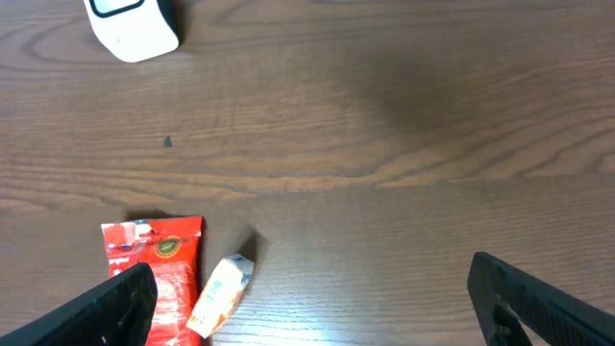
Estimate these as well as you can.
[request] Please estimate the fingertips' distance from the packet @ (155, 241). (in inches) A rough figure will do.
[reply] 12 inches
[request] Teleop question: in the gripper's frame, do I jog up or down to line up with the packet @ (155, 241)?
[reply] down
